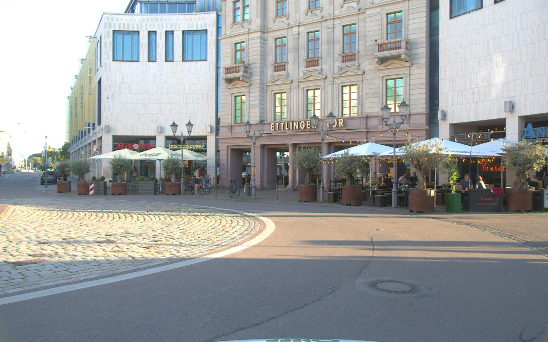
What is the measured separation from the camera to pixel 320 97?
33315mm

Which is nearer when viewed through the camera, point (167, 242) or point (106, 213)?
point (167, 242)

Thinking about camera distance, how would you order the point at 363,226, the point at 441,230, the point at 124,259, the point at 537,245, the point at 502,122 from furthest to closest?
the point at 502,122 → the point at 363,226 → the point at 441,230 → the point at 537,245 → the point at 124,259

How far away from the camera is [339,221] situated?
13.6m

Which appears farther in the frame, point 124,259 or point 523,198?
point 523,198

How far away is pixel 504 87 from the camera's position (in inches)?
968

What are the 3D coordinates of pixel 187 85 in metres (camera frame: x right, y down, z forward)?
(-7.64, -6.68, 38.93)

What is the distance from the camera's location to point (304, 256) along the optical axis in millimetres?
8048

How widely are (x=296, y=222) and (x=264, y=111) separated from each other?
23448 millimetres

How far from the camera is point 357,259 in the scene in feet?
25.9

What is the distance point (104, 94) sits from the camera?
38.9 metres

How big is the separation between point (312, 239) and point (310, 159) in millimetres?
14622

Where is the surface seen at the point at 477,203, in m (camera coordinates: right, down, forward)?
(7.86, 1.35, 18.25)

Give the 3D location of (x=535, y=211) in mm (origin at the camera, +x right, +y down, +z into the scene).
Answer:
(9823, 1569, 17592)

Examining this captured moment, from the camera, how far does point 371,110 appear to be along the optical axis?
1201 inches

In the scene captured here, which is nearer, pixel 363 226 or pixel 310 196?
pixel 363 226

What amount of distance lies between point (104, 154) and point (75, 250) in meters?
32.7

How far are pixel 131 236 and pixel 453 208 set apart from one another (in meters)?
13.1

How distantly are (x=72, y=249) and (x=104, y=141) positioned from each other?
108ft

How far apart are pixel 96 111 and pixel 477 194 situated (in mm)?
36331

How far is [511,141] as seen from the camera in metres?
21.6

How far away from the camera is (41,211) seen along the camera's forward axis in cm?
1509

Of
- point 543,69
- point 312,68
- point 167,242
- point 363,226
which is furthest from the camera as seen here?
point 312,68
